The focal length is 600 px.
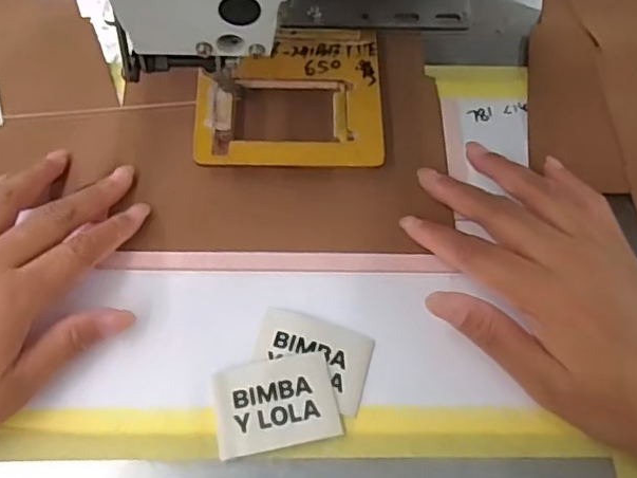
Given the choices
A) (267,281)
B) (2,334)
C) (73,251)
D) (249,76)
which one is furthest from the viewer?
(249,76)

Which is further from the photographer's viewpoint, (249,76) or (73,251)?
(249,76)

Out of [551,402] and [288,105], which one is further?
[288,105]

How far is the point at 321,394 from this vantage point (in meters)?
0.29

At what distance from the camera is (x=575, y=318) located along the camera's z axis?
0.880ft

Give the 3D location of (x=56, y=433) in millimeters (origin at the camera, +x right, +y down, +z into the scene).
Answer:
(-123, 91, 273)

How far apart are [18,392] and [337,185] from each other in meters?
0.19

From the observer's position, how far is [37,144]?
0.34m

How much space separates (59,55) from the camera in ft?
1.21

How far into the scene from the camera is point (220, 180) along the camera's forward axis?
338 millimetres

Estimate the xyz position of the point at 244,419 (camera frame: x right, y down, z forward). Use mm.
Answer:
(-35, 85, 279)

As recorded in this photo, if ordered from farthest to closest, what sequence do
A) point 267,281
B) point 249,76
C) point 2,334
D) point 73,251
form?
point 249,76 > point 267,281 > point 73,251 > point 2,334

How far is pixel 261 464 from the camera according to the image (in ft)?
0.90

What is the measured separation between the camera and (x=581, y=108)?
0.36 meters

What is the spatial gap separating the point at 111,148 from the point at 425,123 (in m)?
0.19

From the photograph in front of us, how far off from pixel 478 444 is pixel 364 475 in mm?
56

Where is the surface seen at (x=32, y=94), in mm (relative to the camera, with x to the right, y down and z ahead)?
(-175, -88, 355)

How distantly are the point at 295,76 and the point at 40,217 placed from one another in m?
0.16

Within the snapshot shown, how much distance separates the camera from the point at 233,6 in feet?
0.82

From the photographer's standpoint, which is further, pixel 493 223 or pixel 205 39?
pixel 493 223

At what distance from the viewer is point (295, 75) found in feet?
1.15

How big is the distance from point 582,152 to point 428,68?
10.6 cm

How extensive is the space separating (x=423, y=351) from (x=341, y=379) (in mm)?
45
